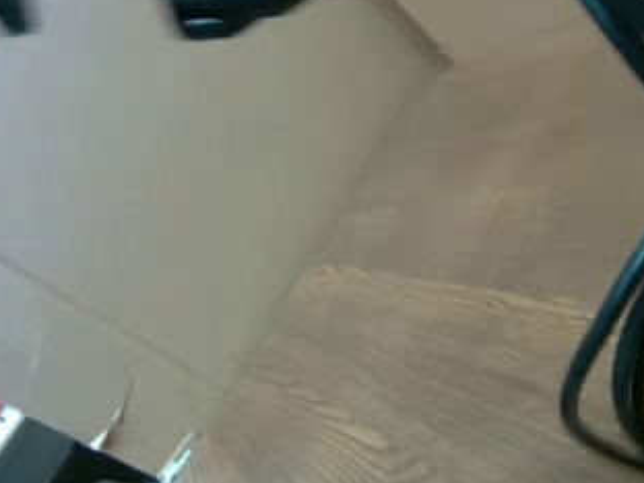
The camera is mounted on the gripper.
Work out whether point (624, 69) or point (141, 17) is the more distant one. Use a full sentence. Between point (624, 69) and point (141, 17), the greater distance from the camera belongs to point (141, 17).
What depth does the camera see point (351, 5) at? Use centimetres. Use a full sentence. Point (351, 5) is at a depth of 105.1 centimetres.
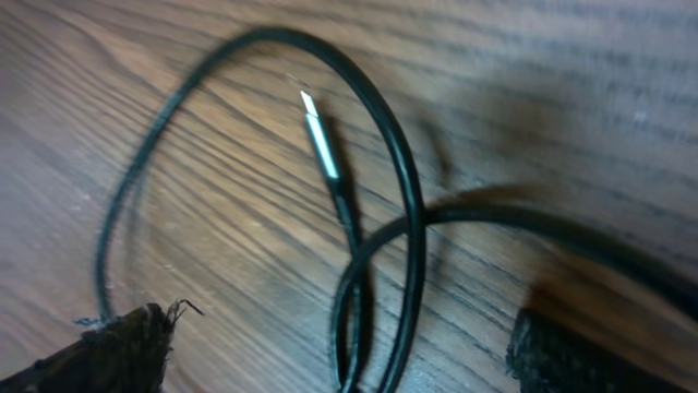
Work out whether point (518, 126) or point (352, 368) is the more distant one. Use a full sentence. Between point (518, 126) and point (352, 368), the greater distance from the camera belongs to point (352, 368).
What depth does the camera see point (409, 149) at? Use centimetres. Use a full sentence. Point (409, 149) is at a depth of 10.7 centimetres.
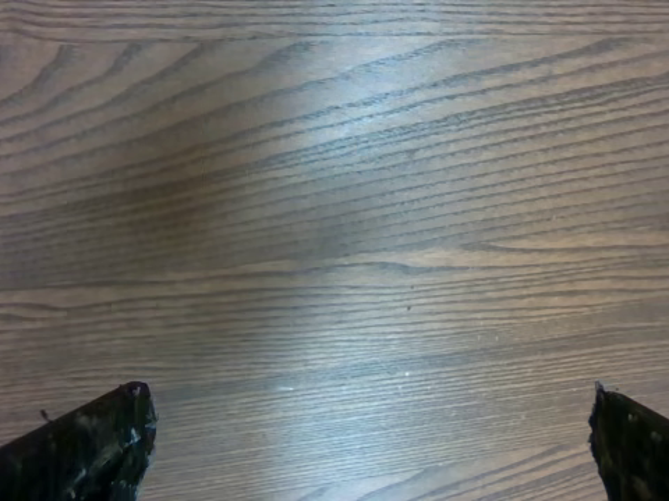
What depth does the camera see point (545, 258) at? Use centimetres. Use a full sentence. Point (545, 258) is at a depth of 28.6 centimetres.
